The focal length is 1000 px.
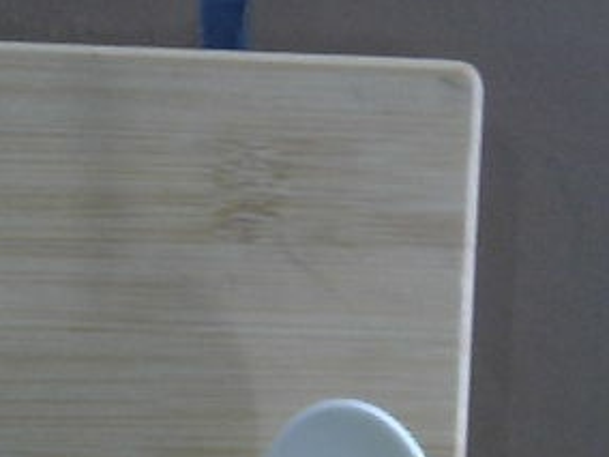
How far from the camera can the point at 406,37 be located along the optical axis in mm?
204

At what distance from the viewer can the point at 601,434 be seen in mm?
206

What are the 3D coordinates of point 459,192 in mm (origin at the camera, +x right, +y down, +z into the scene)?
(29, -7, 188)

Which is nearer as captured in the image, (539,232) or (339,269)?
(339,269)

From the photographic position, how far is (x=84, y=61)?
0.591 ft

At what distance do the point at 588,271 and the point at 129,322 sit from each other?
0.311ft

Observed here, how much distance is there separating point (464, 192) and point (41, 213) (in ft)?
0.254

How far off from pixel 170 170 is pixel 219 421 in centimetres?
4.7

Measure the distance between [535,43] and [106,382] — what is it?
10.9cm

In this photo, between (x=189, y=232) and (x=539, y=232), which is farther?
(x=539, y=232)

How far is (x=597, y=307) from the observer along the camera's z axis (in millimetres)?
207

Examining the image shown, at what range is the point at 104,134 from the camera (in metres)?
0.180

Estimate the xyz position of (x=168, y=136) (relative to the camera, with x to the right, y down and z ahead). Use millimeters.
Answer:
(-24, -16, 182)

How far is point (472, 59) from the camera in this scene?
8.11 inches

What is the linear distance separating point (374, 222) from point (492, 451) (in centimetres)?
5.6

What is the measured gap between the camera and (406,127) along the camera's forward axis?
187 millimetres

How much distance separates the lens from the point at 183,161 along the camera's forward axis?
182 millimetres

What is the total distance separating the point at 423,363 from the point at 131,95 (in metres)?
0.072

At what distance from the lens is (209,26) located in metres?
0.199

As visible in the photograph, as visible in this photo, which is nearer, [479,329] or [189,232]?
[189,232]

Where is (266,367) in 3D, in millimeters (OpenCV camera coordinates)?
(-7, 26, 182)
